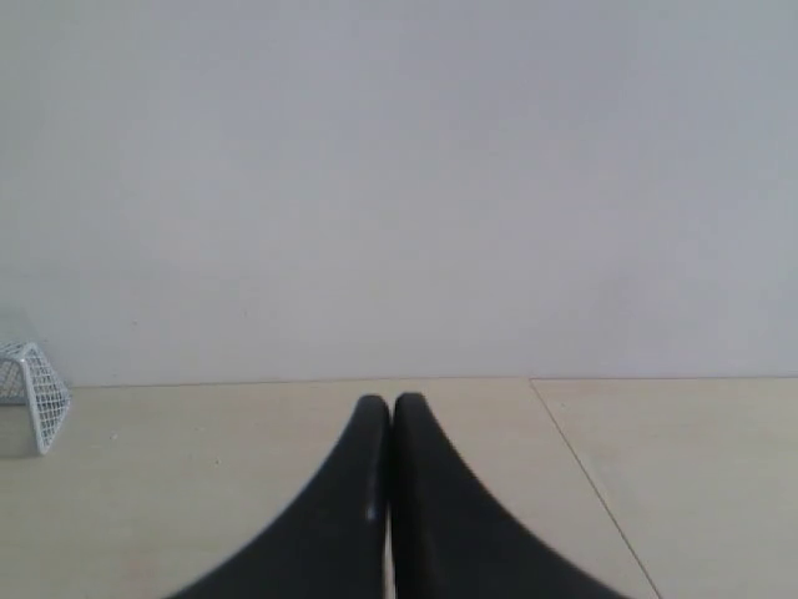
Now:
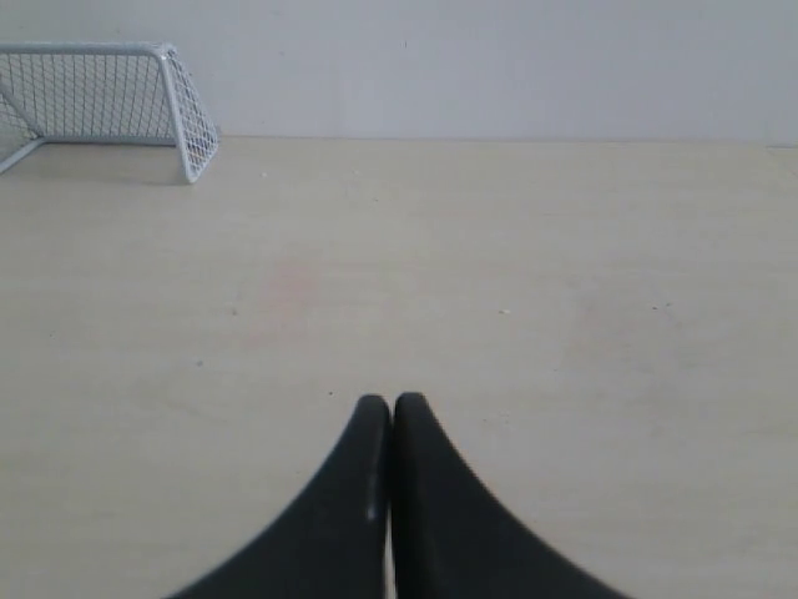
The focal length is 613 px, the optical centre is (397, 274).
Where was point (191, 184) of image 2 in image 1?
[43, 455]
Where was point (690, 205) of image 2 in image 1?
[471, 446]
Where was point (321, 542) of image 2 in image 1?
on the gripper
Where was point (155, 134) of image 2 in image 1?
[7, 394]
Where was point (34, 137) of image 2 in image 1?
out of view
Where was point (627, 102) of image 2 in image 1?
[426, 350]
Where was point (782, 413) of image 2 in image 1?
out of view
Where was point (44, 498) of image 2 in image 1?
out of view
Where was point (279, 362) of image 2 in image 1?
out of view
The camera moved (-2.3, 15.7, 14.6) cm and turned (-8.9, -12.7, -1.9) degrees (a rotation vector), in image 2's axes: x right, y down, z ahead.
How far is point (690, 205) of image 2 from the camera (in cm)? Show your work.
Match in image 1: (471, 446)
Lens distortion: small
With the camera's turn undone = (471, 446) rotated by (8.9, 12.7, 1.9) degrees = (606, 357)
Disparity in y = 357 - 205 = 152 px
Pixels from centre = 357 - 274 = 83 px
Depth = (focal length × move down - pixels from centre × move ahead) / disparity = (613 × 15.7 - 83 × 14.6) / 152 = (9624.1 - 1211.8) / 152 = 8412.3 / 152 = 55.3 cm
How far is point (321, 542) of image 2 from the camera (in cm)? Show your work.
Match in image 1: it moves with the camera, so can't triangulate
Estimated depth ≈ 6.9 cm
